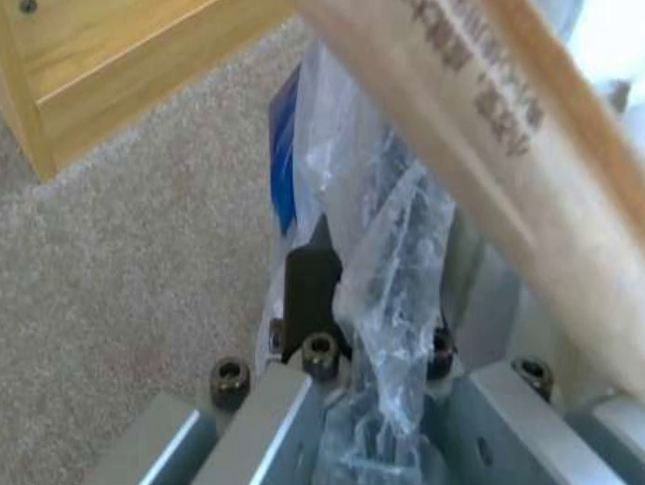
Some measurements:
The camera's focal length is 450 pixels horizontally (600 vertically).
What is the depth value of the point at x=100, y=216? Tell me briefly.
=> About 0.433 m.
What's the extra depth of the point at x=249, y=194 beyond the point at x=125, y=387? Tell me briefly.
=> Approximately 0.092 m.
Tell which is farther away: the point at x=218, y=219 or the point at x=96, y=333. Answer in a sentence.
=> The point at x=218, y=219 is farther.
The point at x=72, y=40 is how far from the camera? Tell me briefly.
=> Close to 0.378 m.
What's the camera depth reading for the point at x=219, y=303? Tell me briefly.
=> Somewhere near 0.445 m.
